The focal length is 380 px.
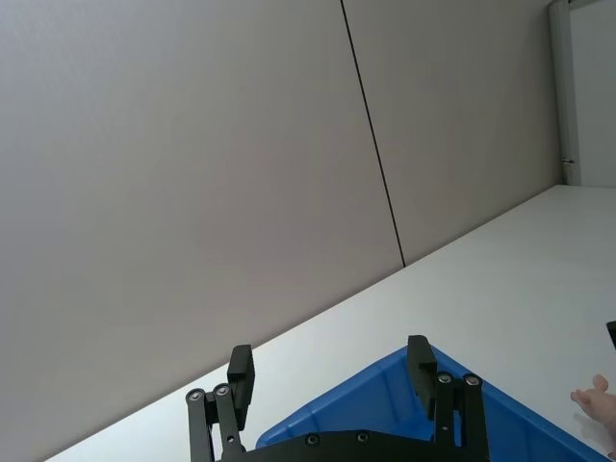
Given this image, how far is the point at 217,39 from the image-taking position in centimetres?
46.6

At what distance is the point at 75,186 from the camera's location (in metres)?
0.425

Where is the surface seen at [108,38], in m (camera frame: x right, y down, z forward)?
(-0.223, -0.206, 0.416)

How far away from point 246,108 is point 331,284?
292 millimetres

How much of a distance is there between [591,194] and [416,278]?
407 millimetres

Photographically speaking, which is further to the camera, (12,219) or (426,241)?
(426,241)

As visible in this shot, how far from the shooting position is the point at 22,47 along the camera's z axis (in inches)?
15.17

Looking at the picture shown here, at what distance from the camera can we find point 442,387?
14.6 centimetres

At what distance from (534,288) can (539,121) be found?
0.405 meters

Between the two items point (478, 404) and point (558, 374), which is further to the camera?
point (558, 374)

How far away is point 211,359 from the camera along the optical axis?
0.525m

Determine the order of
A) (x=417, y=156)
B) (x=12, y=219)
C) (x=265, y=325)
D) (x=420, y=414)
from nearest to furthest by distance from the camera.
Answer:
(x=420, y=414)
(x=12, y=219)
(x=265, y=325)
(x=417, y=156)

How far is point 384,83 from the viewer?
1.902 ft

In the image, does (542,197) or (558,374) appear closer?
(558,374)

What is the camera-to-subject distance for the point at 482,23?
0.637 m

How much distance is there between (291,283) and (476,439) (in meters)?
0.449

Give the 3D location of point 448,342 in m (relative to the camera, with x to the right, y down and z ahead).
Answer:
(0.166, 0.140, 0.452)

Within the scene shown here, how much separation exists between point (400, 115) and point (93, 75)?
42.7cm

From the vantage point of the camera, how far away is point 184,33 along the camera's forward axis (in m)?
0.449

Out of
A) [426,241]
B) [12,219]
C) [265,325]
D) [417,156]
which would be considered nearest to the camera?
[12,219]

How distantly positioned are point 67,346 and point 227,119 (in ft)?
1.095

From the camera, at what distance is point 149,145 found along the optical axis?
0.453 metres

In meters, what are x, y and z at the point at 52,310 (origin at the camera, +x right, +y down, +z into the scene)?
(-0.295, 0.098, 0.431)
